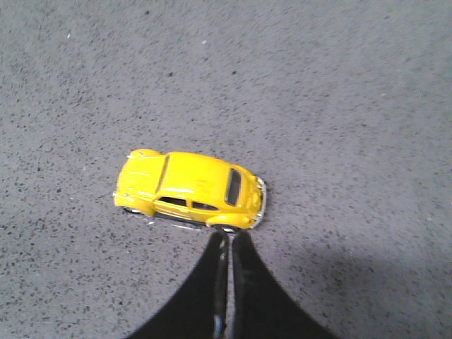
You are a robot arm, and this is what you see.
The yellow beetle @ (206, 190) is roughly 2 inches across.
The actual length of the yellow beetle @ (206, 190) is close to 4 inches.
The yellow beetle @ (206, 190) is at a depth of 9 inches.
